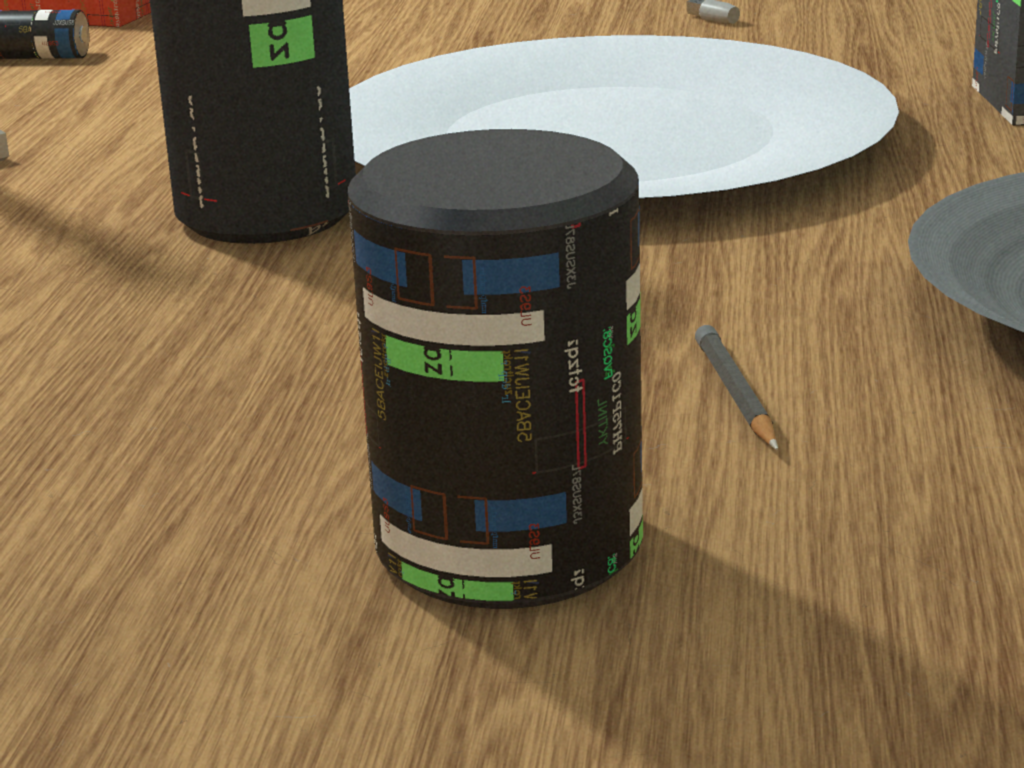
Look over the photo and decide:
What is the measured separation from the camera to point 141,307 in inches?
27.86

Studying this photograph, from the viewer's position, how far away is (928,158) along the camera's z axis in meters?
0.832

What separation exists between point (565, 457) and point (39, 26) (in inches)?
25.41

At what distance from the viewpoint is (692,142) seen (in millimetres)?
853

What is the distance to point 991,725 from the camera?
0.447 m

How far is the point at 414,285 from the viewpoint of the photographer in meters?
0.467

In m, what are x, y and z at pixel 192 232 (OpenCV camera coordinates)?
(-0.130, -0.062, 0.781)

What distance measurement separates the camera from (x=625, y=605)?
1.647 ft

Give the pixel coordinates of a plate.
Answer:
(640, 105)

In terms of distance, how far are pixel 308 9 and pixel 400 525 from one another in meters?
0.297

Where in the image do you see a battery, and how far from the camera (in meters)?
(43, 34), 1.032 meters

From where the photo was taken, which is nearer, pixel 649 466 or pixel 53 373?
pixel 649 466

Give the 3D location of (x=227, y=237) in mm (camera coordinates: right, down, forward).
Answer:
(-113, -58, 763)

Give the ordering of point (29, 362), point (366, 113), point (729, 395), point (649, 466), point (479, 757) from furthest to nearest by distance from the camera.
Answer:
point (366, 113) > point (29, 362) > point (729, 395) > point (649, 466) > point (479, 757)

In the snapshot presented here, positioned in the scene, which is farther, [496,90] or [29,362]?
[496,90]

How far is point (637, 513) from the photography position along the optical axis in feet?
1.687

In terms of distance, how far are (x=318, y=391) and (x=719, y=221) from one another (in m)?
0.211

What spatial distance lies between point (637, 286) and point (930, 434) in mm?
141

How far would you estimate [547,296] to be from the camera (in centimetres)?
46.4
